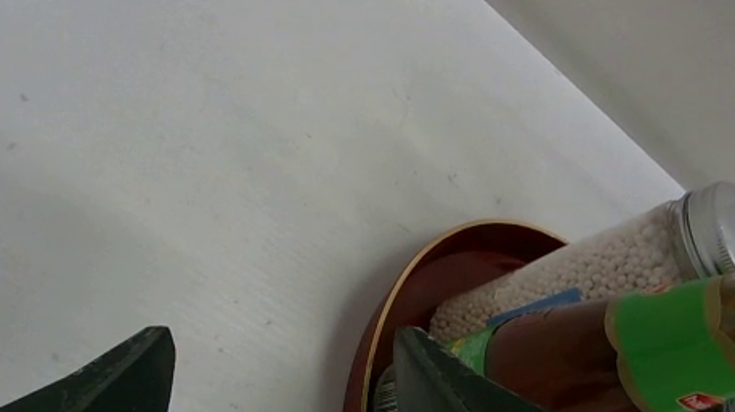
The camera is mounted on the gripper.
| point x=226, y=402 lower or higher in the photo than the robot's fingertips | Lower. |
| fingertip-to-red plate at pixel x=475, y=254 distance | 250 mm. |
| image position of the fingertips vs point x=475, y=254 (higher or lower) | Lower. |
